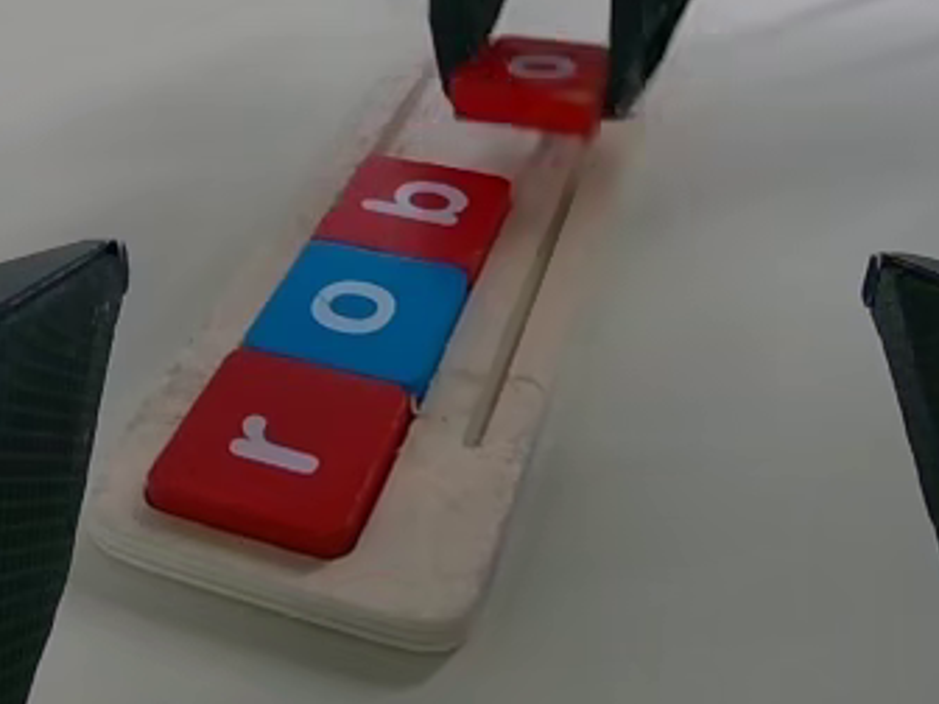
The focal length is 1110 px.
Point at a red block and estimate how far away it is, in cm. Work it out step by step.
Pixel: (283, 451)
Edges: (184, 421), (383, 479)
Size in the image = √((383 − 184)² + (479 − 421)²) = 207 px
True size ≈ 3.4 cm
Depth = focal length × true size / size in the image = 1110 × 3.4 / 207 = 18.2 cm
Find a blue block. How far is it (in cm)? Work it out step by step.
Pixel: (361, 311)
Edges: (281, 287), (448, 333)
Size in the image = √((448 − 281)² + (333 − 287)²) = 173 px
True size ≈ 3.3 cm
Depth = focal length × true size / size in the image = 1110 × 3.3 / 173 = 21.2 cm
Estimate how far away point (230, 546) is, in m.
0.17
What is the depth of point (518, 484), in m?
0.18
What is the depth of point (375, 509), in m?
0.17
